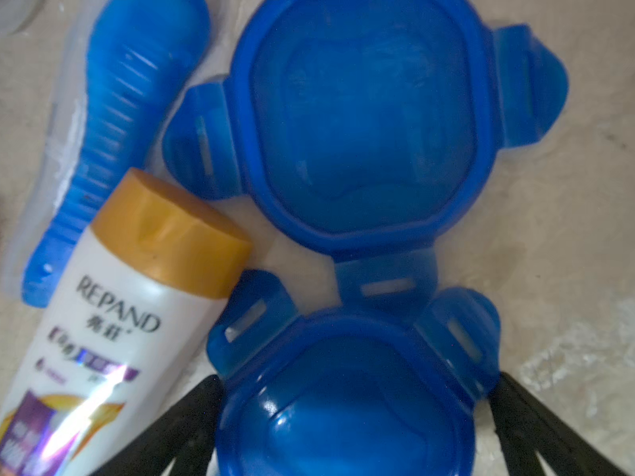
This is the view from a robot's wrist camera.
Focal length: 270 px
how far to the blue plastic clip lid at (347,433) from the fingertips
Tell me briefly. Right now, the blue plastic clip lid at (347,433) is 1.8 centimetres from the gripper tips.
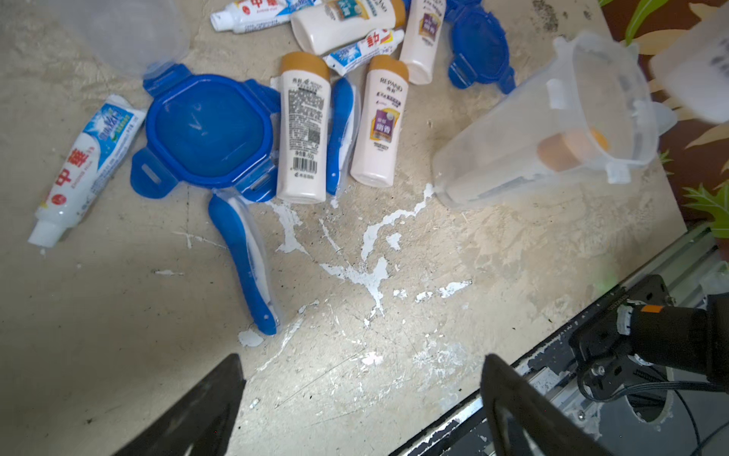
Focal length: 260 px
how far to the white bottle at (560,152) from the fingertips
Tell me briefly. Right now, the white bottle at (560,152) is 16.1 centimetres from the gripper tips.
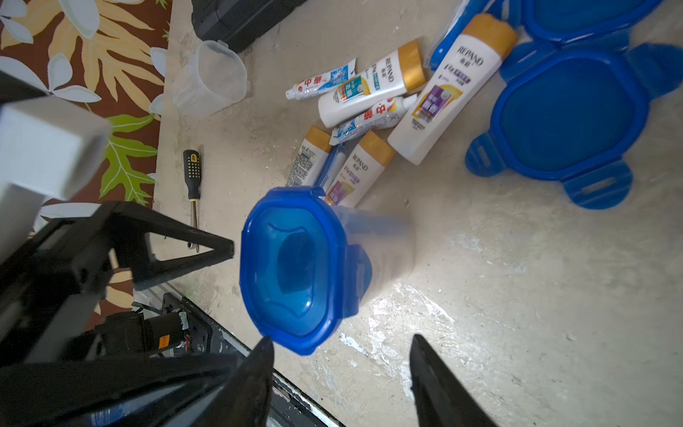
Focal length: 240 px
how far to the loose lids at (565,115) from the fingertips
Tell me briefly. Right now, the loose lids at (565,115) is 21.7 centimetres from the gripper tips.
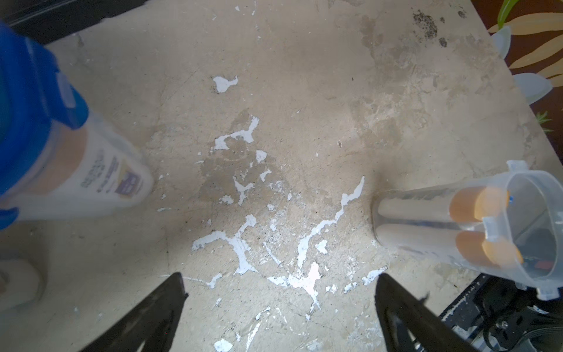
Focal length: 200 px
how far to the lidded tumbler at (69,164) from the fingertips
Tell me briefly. Right now, the lidded tumbler at (69,164) is 12.1 centimetres from the gripper tips.
